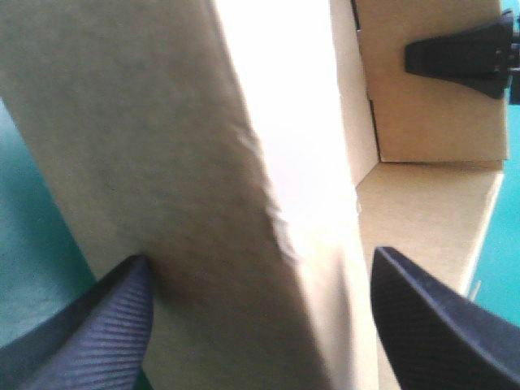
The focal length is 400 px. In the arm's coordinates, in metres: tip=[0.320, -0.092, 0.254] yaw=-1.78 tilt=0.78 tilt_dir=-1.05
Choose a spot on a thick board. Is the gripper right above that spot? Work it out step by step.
Thick board: at (203, 162)
Spot straight below the gripper: (262, 280)
Error right in the image ≈ -0.031 m
Error up in the image ≈ 0.030 m
Image right, in the arm's axes = (cos(yaw), sin(yaw)) = (cos(-1.78), sin(-1.78)) = (-0.208, -0.978)
Image up, in the arm's axes = (-sin(yaw), cos(yaw)) = (0.978, -0.208)
Move = error right * image right + error up * image up = -0.031 * (-0.208, -0.978) + 0.030 * (0.978, -0.208) = (0.036, 0.024) m
Goal = tip + move = (0.320, -0.092) + (0.036, 0.024) = (0.356, -0.068) m
Length of the move = sqrt(0.036^2 + 0.024^2) = 0.043 m
Lined up (within 0.02 m)? 0.043 >= 0.02, so no
